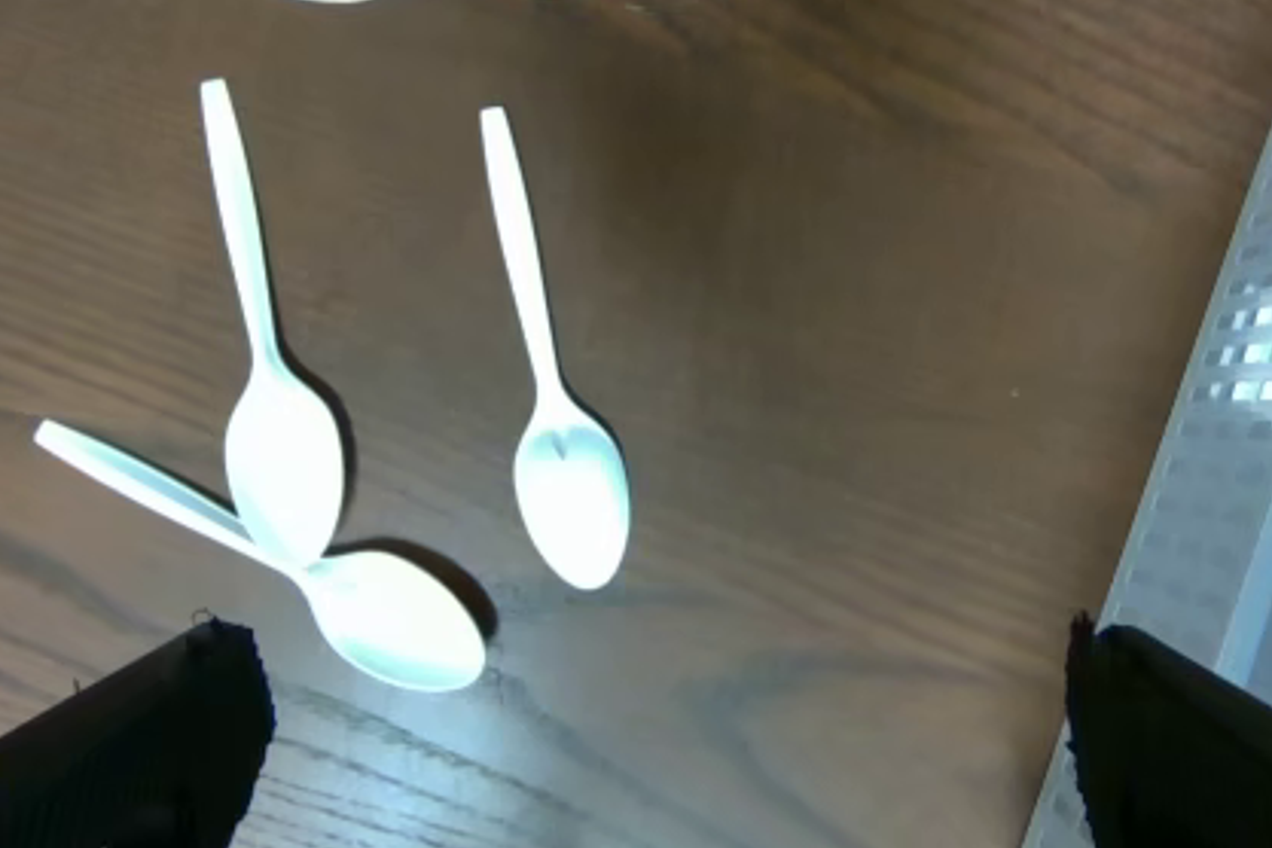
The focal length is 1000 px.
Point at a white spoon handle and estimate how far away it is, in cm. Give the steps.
Pixel: (218, 114)
Edge pixels: (211, 79), (267, 360)
Size in the image = sqrt((267 - 211)**2 + (360 - 79)**2) = 287 px
True size ~ 10.1 cm
Distance from the camera = focal length * true size / size in the image = 1000 * 10.1 / 287 = 35.2 cm
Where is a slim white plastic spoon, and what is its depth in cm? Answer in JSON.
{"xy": [395, 620], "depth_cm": 32.8}
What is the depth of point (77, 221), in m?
0.336
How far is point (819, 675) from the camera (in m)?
0.344
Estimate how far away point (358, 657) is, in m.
0.327
